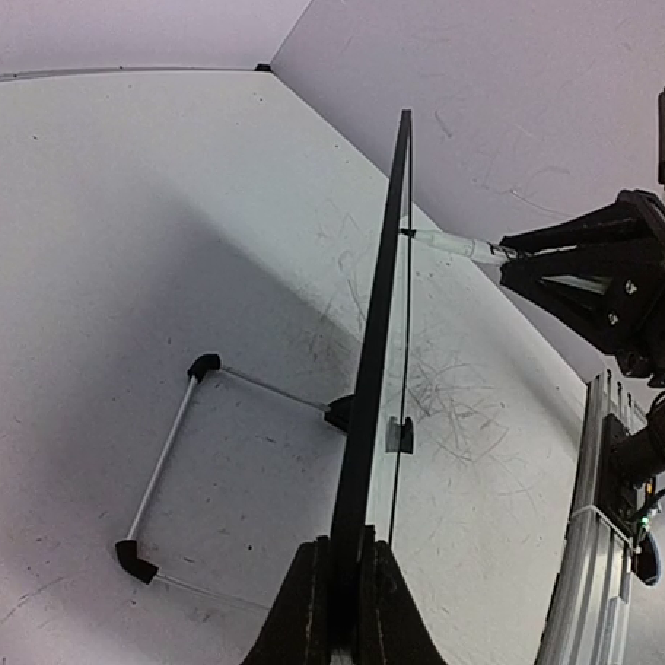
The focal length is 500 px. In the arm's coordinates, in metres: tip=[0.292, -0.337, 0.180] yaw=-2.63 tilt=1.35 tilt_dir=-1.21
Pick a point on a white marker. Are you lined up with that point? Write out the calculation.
White marker: at (484, 253)
Going straight down, the gripper lands at: (147, 643)
Offset right in the picture ≈ 0.072 m
Offset up in the picture ≈ 0.157 m
Picture right, in the arm's axes = (cos(yaw), sin(yaw)) = (cos(-2.63), sin(-2.63)) = (-0.872, -0.490)
Picture up, in the arm's axes = (-sin(yaw), cos(yaw)) = (0.490, -0.872)
Move = offset right × picture right + offset up × picture up = 0.072 × (-0.872, -0.490) + 0.157 × (0.490, -0.872) = (0.014, -0.172) m
Goal = tip + move = (0.292, -0.337) + (0.014, -0.172) = (0.306, -0.509) m
Length of the move = √(0.014² + (-0.172)²) = 0.173 m
Lined up (within 0.02 m)? 0.173 ≥ 0.02, so no
